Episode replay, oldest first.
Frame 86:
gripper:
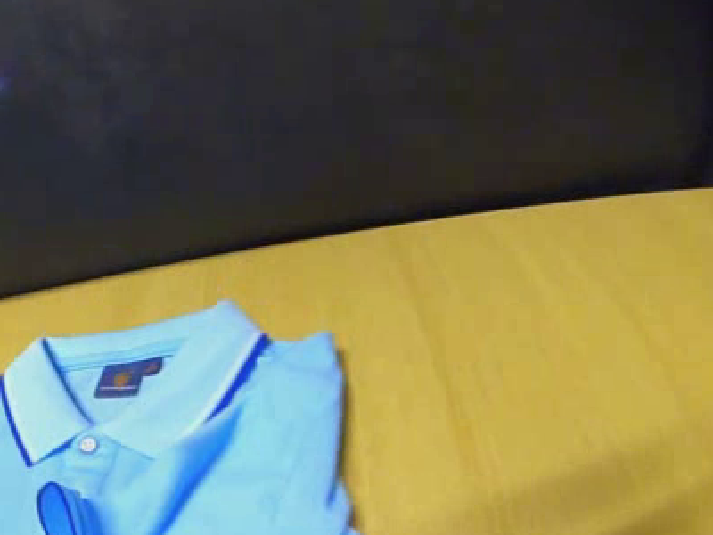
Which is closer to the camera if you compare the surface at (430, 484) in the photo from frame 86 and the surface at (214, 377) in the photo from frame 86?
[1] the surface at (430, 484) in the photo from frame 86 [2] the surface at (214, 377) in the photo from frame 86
1
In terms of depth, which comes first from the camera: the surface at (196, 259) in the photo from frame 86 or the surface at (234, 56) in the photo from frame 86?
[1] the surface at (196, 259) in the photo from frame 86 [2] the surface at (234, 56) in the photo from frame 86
2
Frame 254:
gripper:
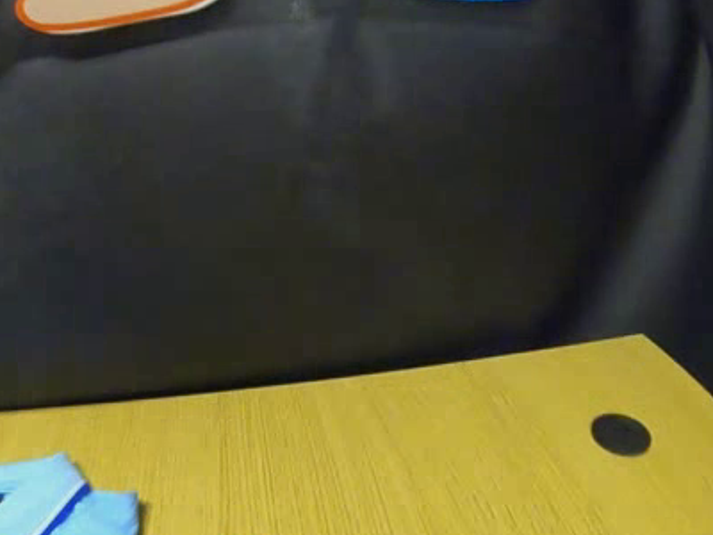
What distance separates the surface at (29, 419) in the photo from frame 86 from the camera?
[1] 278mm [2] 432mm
1
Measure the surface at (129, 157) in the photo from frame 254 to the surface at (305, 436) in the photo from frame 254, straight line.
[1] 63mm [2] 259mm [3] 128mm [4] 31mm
2
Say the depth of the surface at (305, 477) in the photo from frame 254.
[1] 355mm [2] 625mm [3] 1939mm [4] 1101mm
1
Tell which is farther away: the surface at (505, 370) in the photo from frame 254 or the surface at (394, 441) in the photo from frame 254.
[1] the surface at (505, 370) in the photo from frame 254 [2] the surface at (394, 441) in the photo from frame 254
1
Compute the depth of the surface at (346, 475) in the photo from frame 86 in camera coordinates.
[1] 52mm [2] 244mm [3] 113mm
2
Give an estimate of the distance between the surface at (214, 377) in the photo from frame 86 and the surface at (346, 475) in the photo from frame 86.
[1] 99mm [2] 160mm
1
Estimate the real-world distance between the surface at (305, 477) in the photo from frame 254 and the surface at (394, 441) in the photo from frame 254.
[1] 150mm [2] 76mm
2
